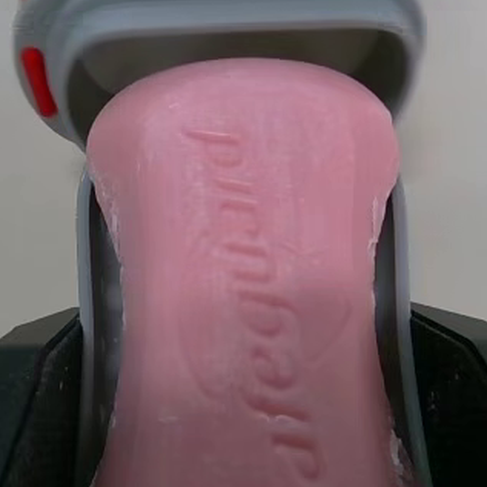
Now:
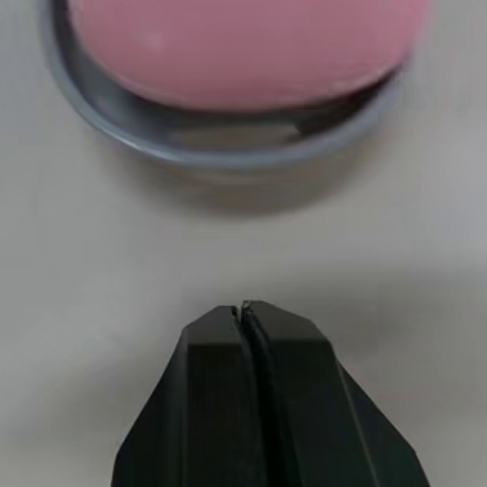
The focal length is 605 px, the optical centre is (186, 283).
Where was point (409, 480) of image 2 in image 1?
on the gripper
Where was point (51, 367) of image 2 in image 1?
out of view
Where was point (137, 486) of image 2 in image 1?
on the gripper
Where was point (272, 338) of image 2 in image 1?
on the gripper
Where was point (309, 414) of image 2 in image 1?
on the gripper
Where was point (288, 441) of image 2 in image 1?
on the gripper
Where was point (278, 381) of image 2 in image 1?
on the gripper
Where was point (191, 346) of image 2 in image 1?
on the gripper
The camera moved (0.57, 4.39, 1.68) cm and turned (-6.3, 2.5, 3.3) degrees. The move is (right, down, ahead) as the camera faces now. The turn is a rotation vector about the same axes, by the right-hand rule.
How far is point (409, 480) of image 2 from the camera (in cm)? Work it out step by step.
Same point in image 1: it moves with the camera, so can't triangulate
Estimated depth ≈ 6.2 cm
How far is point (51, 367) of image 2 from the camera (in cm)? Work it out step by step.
Same point in image 1: out of view, so can't triangulate
Estimated depth ≈ 10.2 cm
